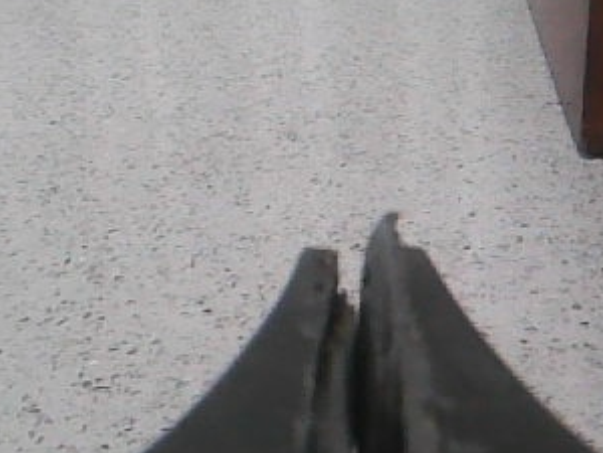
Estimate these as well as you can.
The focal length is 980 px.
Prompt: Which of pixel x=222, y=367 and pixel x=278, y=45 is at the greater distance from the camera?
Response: Pixel x=278, y=45 is the farther one.

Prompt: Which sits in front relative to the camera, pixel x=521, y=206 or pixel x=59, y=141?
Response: Pixel x=521, y=206 is the nearer one.

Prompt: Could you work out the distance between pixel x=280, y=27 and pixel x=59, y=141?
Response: The distance is about 14.3 cm.

